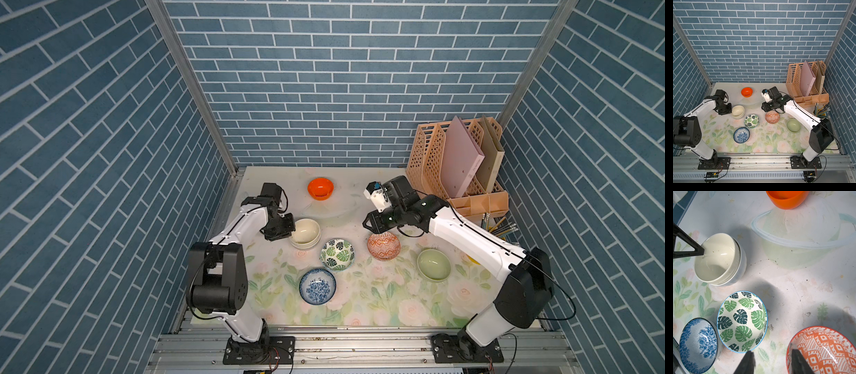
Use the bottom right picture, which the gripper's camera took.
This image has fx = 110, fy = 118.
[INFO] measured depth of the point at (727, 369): 28.9 centimeters
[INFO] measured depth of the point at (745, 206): 37.6 centimeters
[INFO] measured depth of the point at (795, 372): 7.5 centimeters
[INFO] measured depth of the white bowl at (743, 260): 27.1 centimeters
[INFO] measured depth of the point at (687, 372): 32.6 centimeters
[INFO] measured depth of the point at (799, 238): 29.3 centimeters
